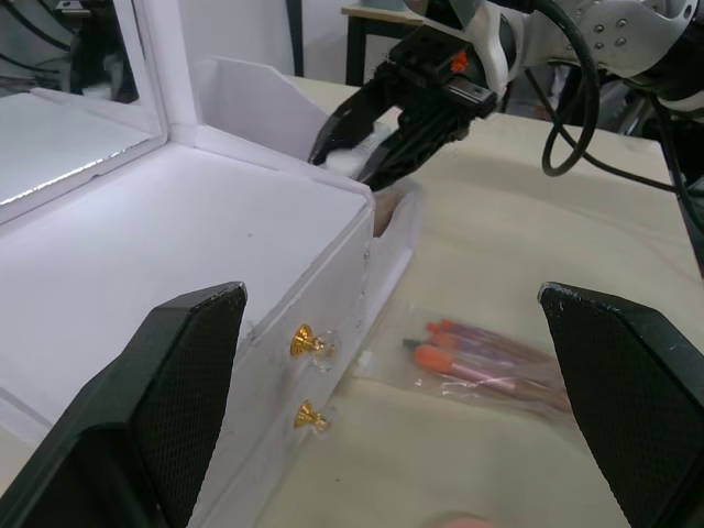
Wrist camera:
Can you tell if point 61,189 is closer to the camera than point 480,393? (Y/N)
Y
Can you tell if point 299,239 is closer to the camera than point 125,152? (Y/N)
Y
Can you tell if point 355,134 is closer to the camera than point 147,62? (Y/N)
N
